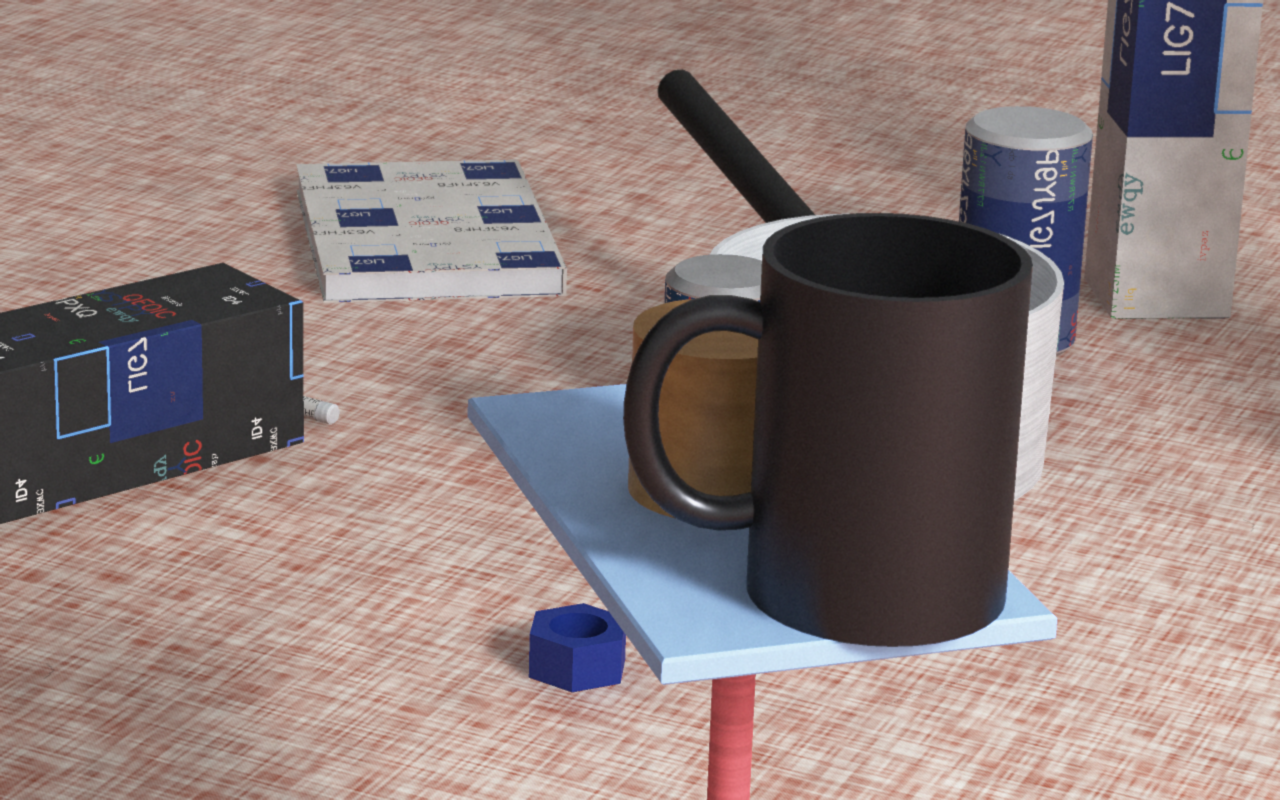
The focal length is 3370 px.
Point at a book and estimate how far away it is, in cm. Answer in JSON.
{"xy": [427, 231], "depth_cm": 188.1}
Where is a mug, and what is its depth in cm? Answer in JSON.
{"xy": [865, 425], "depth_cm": 90.1}
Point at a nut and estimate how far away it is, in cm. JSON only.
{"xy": [576, 648], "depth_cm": 138.4}
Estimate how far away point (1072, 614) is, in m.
1.478
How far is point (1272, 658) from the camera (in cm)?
144.3
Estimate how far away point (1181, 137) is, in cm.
179.7
